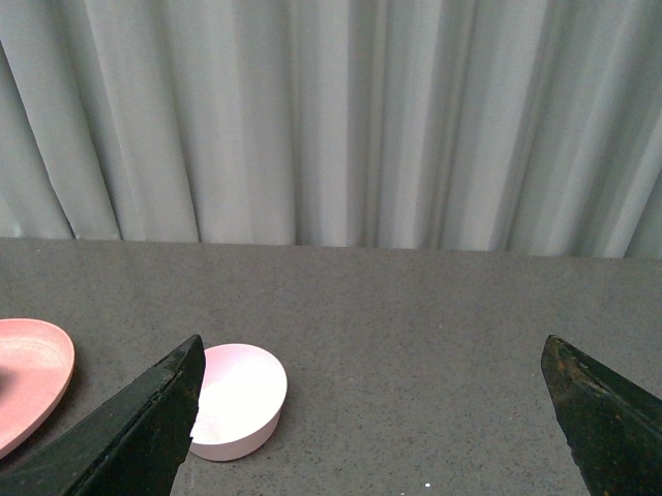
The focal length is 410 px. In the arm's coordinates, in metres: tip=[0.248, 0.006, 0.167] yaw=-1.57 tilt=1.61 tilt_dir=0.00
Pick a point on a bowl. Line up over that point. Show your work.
Bowl: at (243, 399)
Where the gripper would land: below the image
Offset right in the image ≈ -0.110 m
Offset up in the image ≈ 0.241 m
Image right, in the arm's axes = (cos(yaw), sin(yaw)) = (cos(-1.57), sin(-1.57)) = (0.001, -1.000)
Image up, in the arm's axes = (-sin(yaw), cos(yaw)) = (1.000, 0.001)
Move = offset right * image right + offset up * image up = -0.110 * (0.001, -1.000) + 0.241 * (1.000, 0.001) = (0.241, 0.110) m
Target = tip + move = (0.248, 0.006) + (0.241, 0.110) = (0.489, 0.116) m
Length of the move = sqrt(0.241^2 + 0.110^2) = 0.265 m
Already lined up (within 0.02 m)? 0.265 >= 0.02, so no
